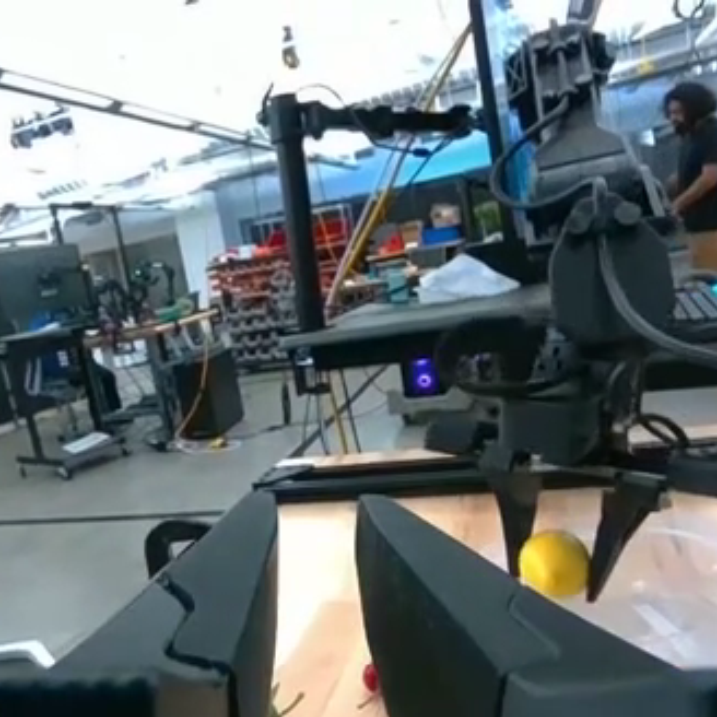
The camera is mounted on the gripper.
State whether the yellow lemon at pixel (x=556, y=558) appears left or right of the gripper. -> Confirmed: right.
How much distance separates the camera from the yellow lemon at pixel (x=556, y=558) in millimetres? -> 444 millimeters or so.
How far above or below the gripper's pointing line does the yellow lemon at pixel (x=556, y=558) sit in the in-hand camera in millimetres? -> Roughly 190 millimeters down.
